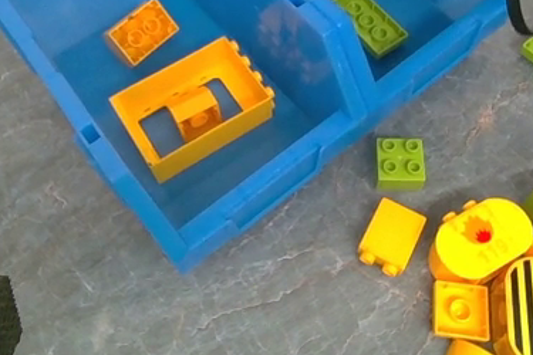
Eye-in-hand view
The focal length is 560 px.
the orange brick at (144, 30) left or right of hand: Left.
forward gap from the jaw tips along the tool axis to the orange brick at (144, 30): 350 millimetres.
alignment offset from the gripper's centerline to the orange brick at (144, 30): Left 114 millimetres, down 74 millimetres.
